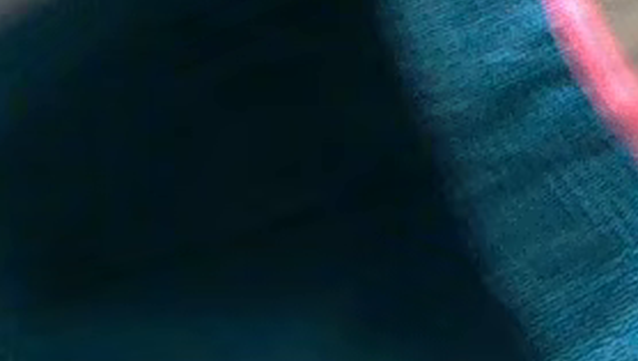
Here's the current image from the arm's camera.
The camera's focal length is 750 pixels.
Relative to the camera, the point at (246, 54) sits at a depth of 9 inches.
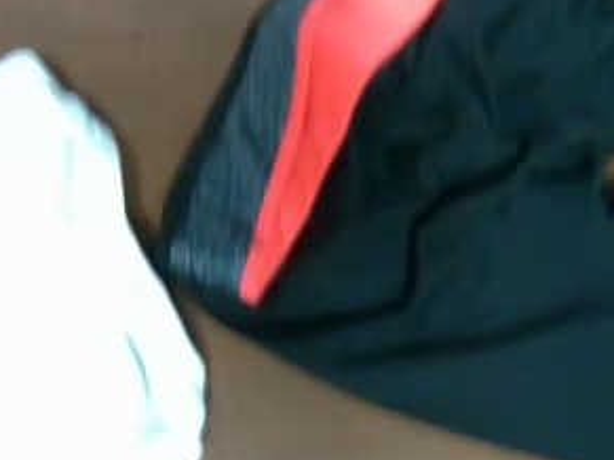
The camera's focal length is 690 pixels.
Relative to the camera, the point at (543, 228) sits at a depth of 15 inches.
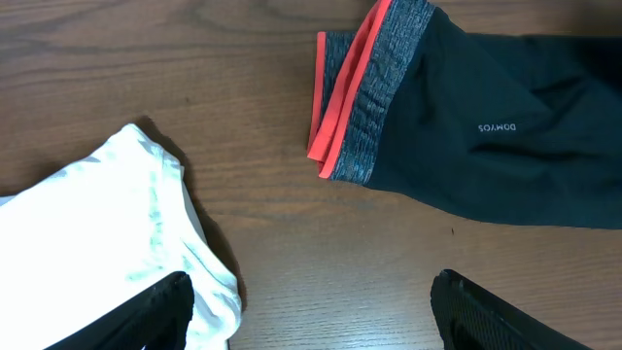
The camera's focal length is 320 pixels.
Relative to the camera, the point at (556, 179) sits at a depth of 12 inches.
